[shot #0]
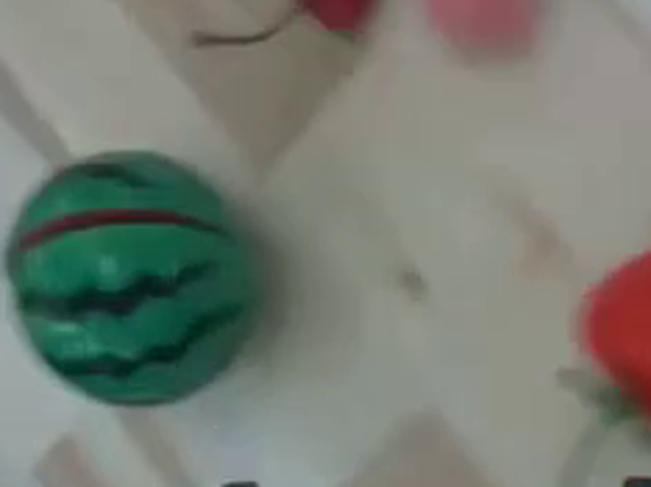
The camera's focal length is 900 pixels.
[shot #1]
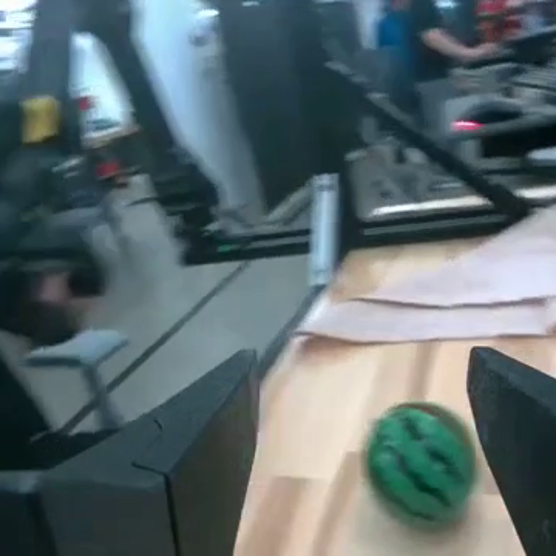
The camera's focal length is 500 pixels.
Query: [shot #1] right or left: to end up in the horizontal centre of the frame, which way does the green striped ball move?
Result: left
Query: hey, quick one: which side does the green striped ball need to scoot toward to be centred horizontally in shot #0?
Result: right
